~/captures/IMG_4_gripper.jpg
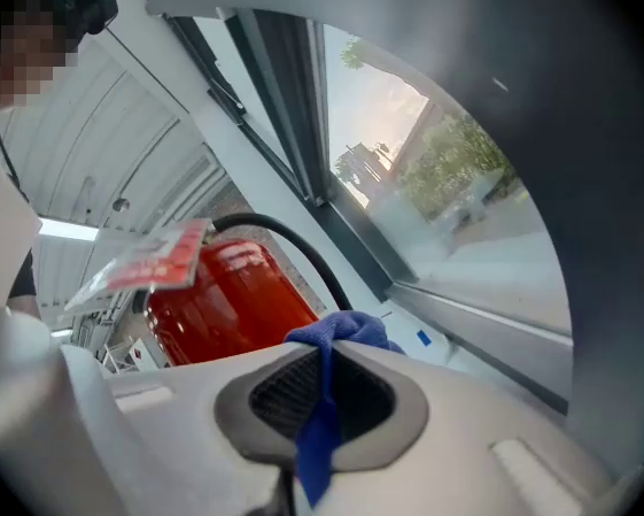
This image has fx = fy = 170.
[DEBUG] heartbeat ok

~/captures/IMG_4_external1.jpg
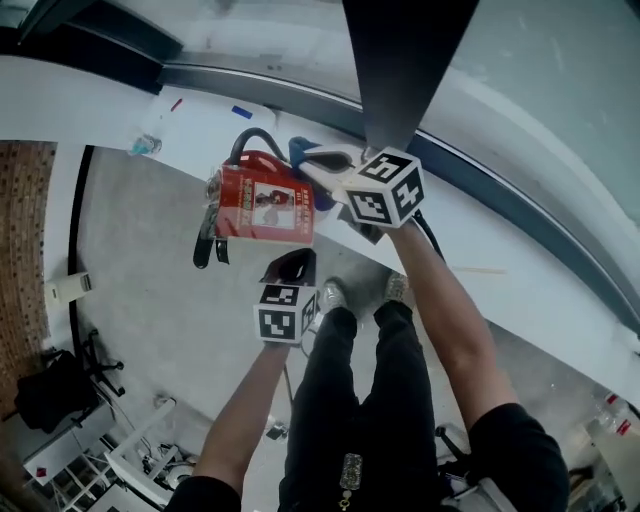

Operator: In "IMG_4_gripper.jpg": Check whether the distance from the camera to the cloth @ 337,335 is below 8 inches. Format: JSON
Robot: {"answer": true}
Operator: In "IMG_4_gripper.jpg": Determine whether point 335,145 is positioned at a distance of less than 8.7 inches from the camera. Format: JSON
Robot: {"answer": false}
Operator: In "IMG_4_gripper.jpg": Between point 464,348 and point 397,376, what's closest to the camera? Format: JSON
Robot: {"answer": "point 397,376"}
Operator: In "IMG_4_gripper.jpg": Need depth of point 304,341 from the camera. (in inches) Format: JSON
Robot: {"answer_in": 3.9}
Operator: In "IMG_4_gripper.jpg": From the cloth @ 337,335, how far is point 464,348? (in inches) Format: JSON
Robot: {"answer_in": 14.6}
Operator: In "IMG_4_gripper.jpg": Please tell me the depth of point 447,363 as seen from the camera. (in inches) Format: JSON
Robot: {"answer_in": 11.7}
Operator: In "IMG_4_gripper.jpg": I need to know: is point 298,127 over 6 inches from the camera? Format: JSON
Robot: {"answer": true}
